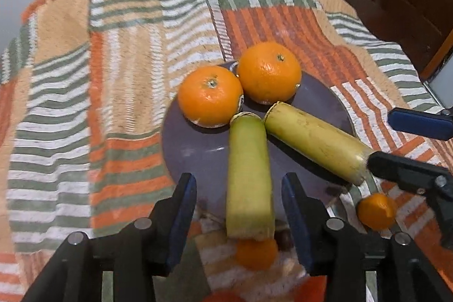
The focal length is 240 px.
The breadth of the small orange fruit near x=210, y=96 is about 5.8 cm.
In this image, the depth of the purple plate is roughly 21.9 cm.
